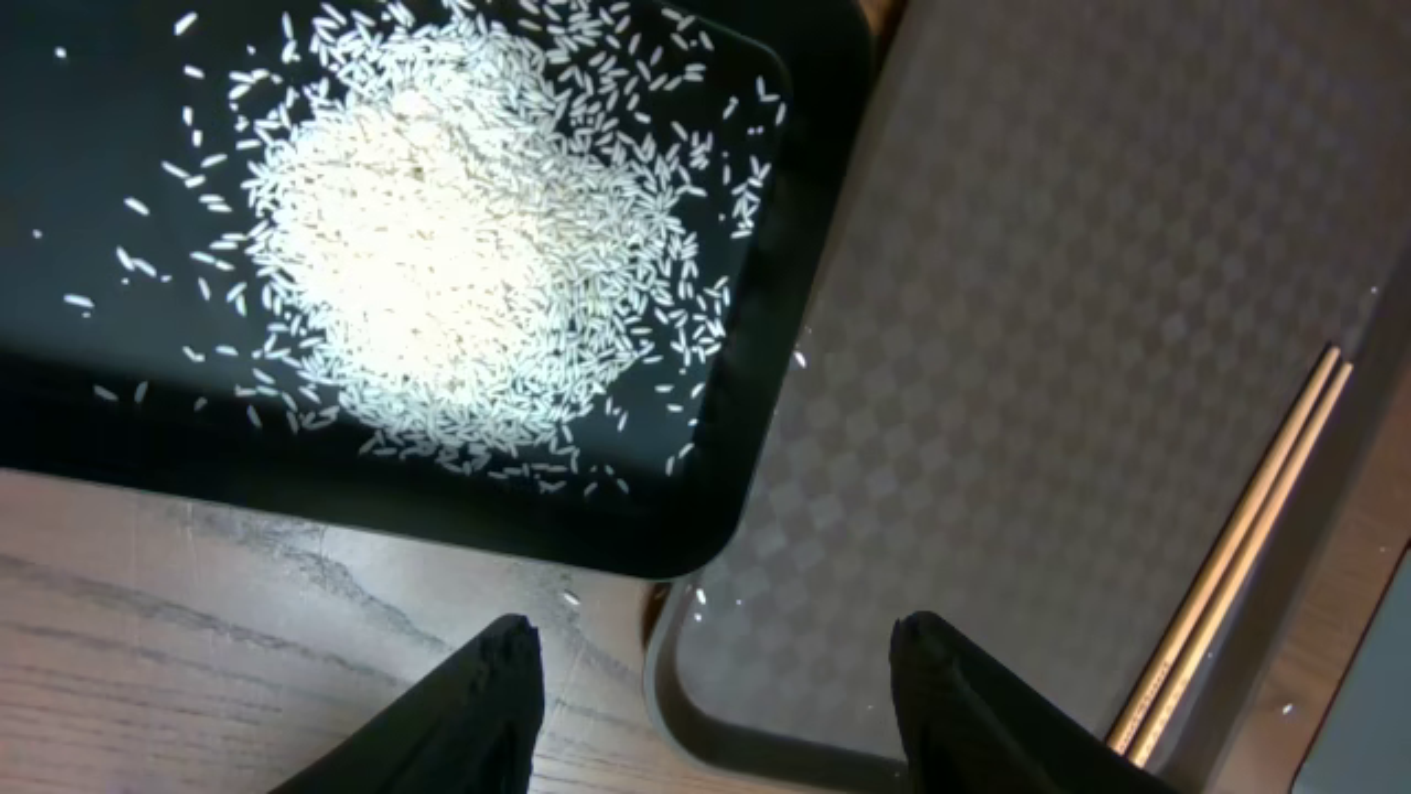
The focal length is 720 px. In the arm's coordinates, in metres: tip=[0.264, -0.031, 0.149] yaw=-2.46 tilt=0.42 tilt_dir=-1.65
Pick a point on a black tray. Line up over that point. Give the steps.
Black tray: at (91, 133)
Going straight down, the gripper lands at: (572, 427)
Gap right in the picture: about -0.129 m
Gap up in the picture: about 0.088 m
Picture right, in the arm's axes = (cos(yaw), sin(yaw)) = (cos(-2.46), sin(-2.46)) = (-0.777, -0.630)
Picture up, in the arm's axes = (-sin(yaw), cos(yaw)) = (0.630, -0.777)
Move = gap right * picture right + gap up * picture up = -0.129 * (-0.777, -0.630) + 0.088 * (0.630, -0.777) = (0.156, 0.013) m
New position = tip + move = (0.264, -0.031) + (0.156, 0.013) = (0.420, -0.018) m
Distance to move = sqrt(0.156^2 + 0.013^2) = 0.157 m
Lined up to begin with (within 0.02 m)? 0.157 >= 0.02, so no
